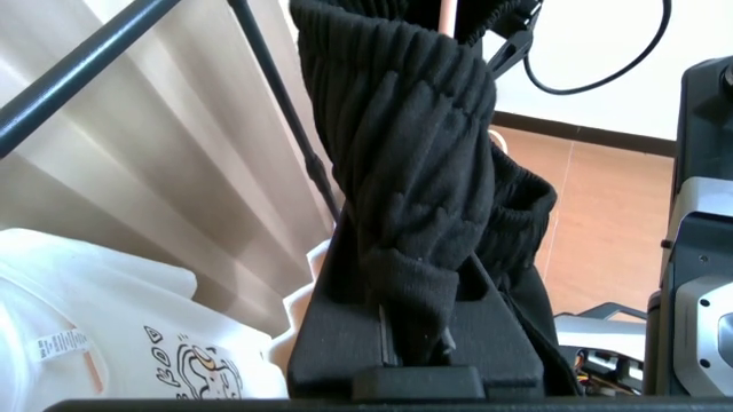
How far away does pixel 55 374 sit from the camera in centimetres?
33.2
